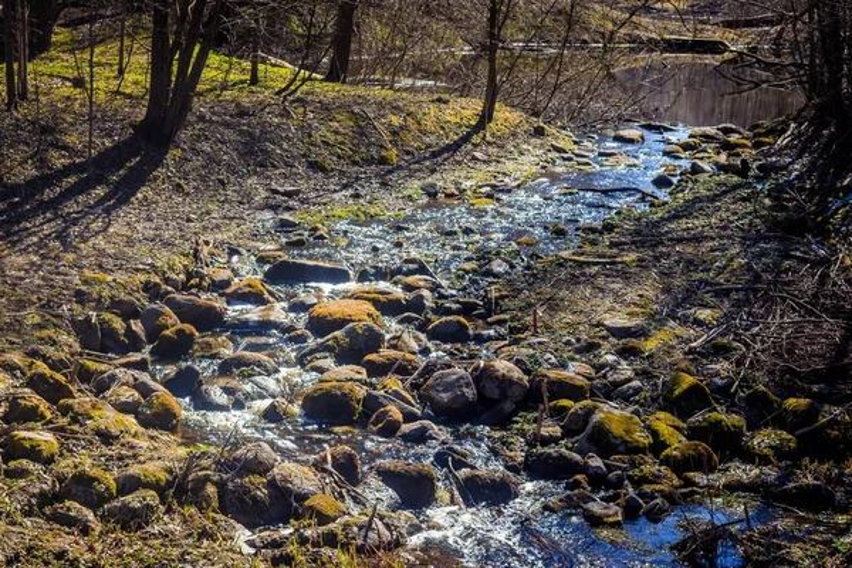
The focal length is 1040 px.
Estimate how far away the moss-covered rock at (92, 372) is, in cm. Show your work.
Edge pixels: (75, 369), (111, 369)
Actual size ~ 27.3 cm
Size in pixels = 111 - 75 = 36 px
Distance = focal length * actual size / size in pixels = 1040 * 27.3 / 36 = 788.7 cm
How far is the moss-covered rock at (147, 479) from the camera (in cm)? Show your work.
Edge pixels: (115, 480), (172, 477)
Actual size ~ 33.2 cm
Size in pixels = sqrt((172 - 115)**2 + (480 - 477)**2) = 57 px
Distance = focal length * actual size / size in pixels = 1040 * 33.2 / 57 = 605.8 cm
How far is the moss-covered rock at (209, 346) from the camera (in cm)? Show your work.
Edge pixels: (192, 347), (233, 349)
Actual size ~ 35.0 cm
Size in pixels = sqrt((233 - 192)**2 + (349 - 347)**2) = 41 px
Distance = focal length * actual size / size in pixels = 1040 * 35.0 / 41 = 887.8 cm
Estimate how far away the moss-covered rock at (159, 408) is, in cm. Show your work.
Edge pixels: (136, 414), (182, 414)
Actual size ~ 32.1 cm
Size in pixels = 182 - 136 = 46 px
Distance = focal length * actual size / size in pixels = 1040 * 32.1 / 46 = 725.7 cm
